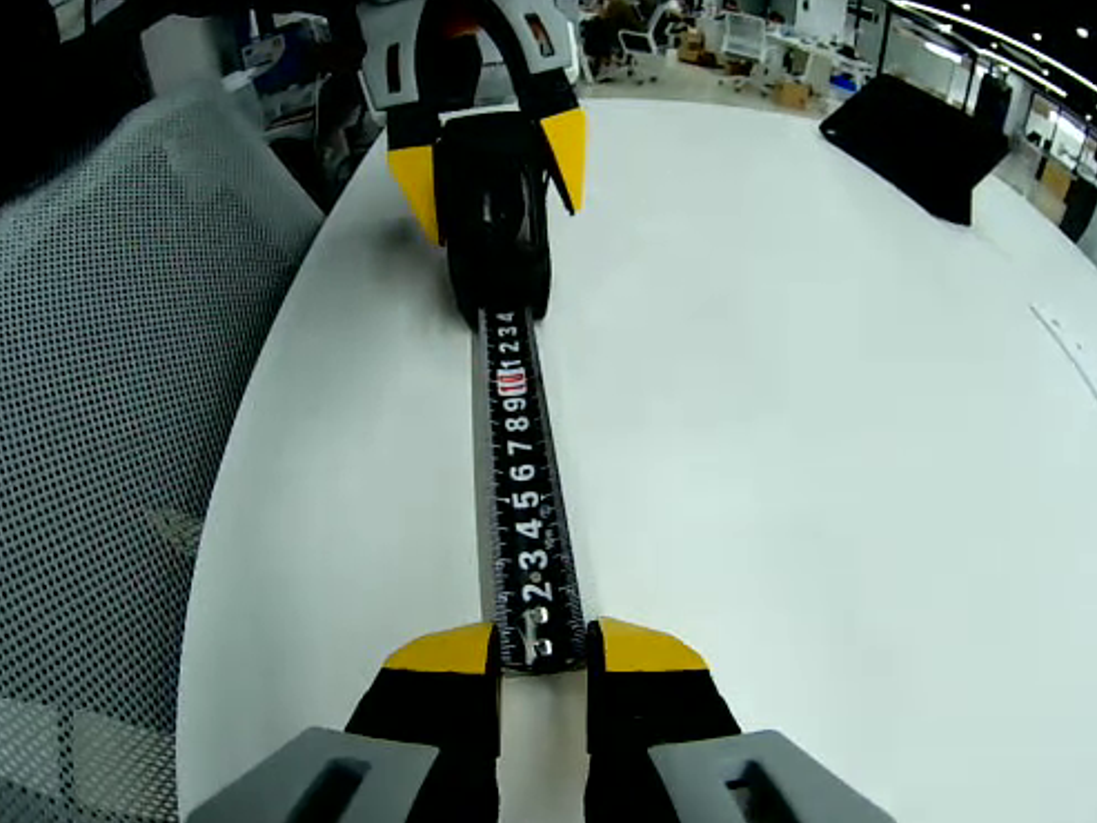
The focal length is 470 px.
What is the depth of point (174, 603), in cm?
13.5
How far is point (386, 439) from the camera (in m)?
0.169
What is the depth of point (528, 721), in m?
0.105
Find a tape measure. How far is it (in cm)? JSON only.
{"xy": [537, 617], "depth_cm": 11.3}
